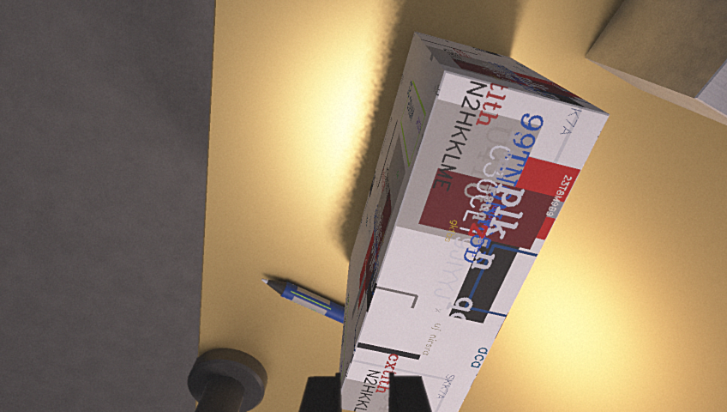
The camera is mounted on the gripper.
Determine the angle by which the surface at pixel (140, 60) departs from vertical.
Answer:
Around 90°.
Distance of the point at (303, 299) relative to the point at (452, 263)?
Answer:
Around 0.249 m.
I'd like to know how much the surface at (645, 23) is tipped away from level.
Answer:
Around 90°.
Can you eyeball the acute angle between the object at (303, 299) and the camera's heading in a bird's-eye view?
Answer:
Around 64°.
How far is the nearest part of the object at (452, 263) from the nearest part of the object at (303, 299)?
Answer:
Around 0.048 m.
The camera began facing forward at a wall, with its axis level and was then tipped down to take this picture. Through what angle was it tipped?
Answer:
Around 63°.
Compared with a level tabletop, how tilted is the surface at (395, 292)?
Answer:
Around 0°.
